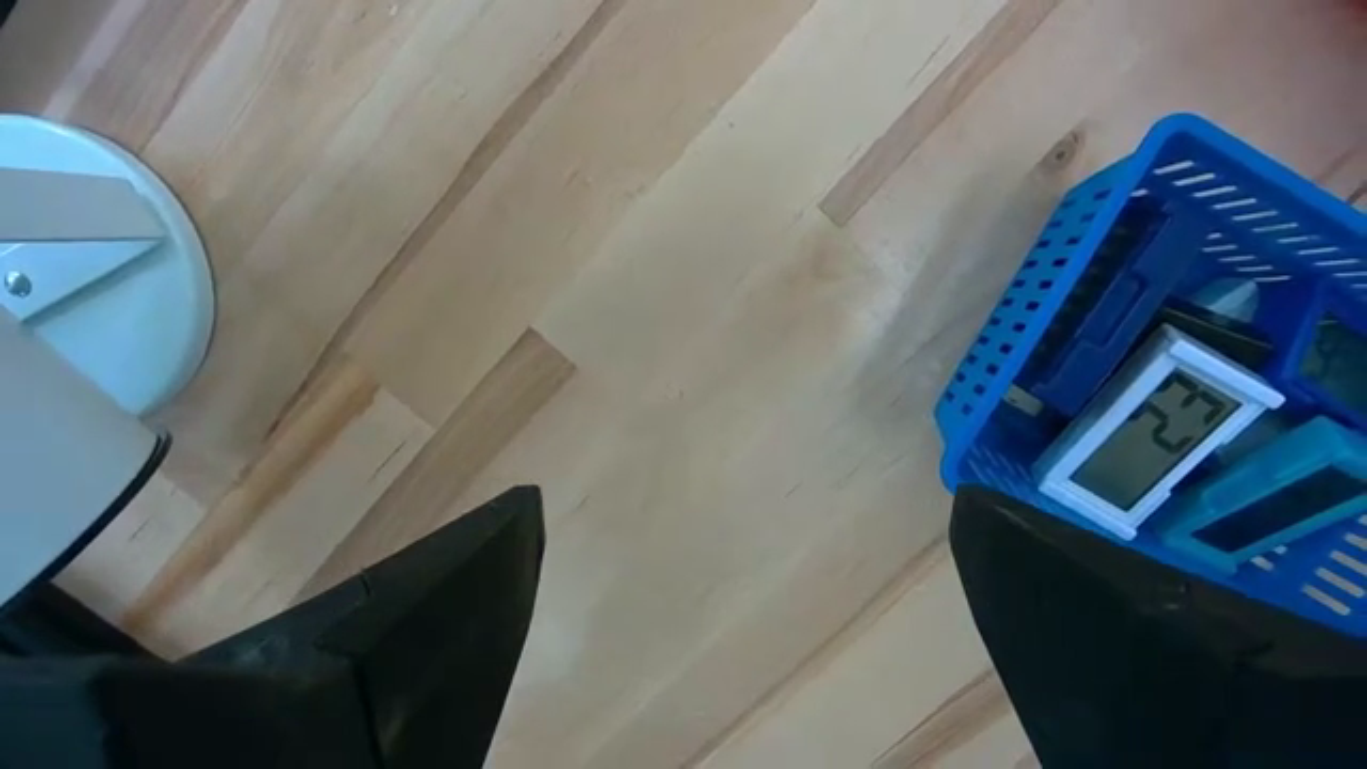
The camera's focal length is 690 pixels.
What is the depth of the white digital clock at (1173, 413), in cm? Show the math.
Actual span ≈ 6.2 cm
Opposite edges: (1079, 512), (1225, 359)
Apparent span = sqrt((1225 - 1079)^2 + (512 - 359)^2) = 211 px
Distance from the camera = focal length * actual span / apparent span = 690 * 6.2 / 211 = 20.3 cm
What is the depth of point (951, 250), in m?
0.236
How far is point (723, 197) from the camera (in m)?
0.232
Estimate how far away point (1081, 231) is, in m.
0.187
